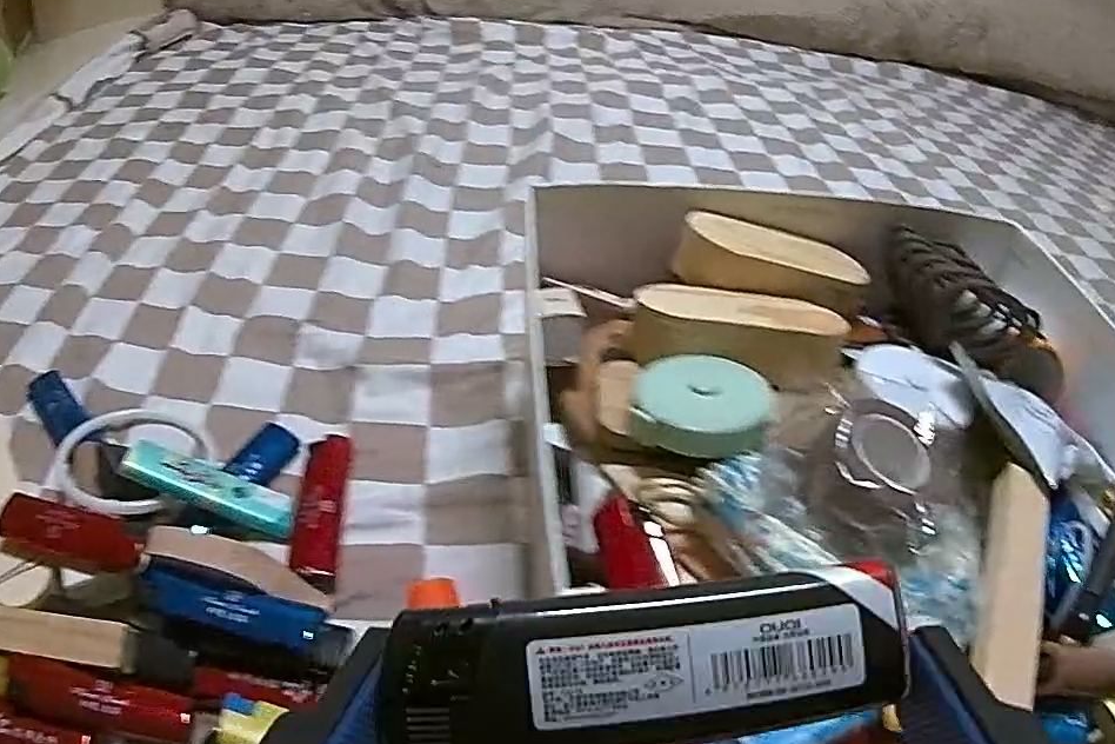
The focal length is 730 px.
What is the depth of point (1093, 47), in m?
0.880
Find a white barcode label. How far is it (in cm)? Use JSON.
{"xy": [643, 666], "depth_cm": 9.9}
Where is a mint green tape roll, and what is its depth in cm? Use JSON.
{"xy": [700, 405], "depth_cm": 24.4}
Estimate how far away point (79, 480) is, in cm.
25.2
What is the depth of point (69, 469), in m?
0.253
